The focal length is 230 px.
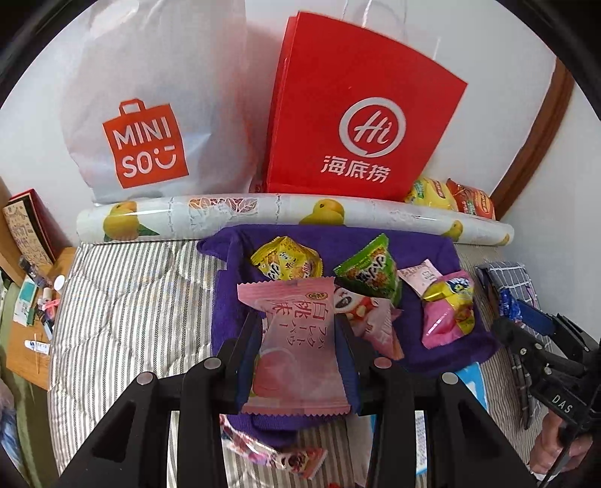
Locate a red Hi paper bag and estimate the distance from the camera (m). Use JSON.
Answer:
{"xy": [361, 113], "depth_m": 0.212}

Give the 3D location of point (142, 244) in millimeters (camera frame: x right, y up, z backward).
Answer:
(-205, 22, -256)

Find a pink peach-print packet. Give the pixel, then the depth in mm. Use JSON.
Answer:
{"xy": [297, 349], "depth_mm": 101}

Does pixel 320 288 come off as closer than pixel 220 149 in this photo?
Yes

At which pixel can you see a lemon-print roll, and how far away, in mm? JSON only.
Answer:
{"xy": [263, 210], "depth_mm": 249}

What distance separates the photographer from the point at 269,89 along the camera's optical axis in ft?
0.849

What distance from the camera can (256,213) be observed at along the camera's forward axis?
24.9 centimetres

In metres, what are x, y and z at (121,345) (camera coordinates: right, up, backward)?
(-0.187, -0.090, -0.182)

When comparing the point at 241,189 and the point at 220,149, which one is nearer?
the point at 220,149

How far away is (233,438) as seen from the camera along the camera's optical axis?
0.143 metres

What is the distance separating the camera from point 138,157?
0.185m

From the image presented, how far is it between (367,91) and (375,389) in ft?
0.852

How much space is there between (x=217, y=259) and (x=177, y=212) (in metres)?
0.076

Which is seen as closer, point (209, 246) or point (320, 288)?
point (320, 288)

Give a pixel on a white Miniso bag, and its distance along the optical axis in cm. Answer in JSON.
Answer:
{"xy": [150, 113], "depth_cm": 14.9}

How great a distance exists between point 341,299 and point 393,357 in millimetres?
72

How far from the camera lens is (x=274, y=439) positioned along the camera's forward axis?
14.6cm

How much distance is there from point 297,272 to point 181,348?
0.143 metres

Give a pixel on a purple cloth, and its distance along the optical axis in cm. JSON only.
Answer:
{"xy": [428, 240], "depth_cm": 32.3}

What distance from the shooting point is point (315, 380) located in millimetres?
95

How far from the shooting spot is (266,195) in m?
0.252

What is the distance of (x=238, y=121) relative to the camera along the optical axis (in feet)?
0.705
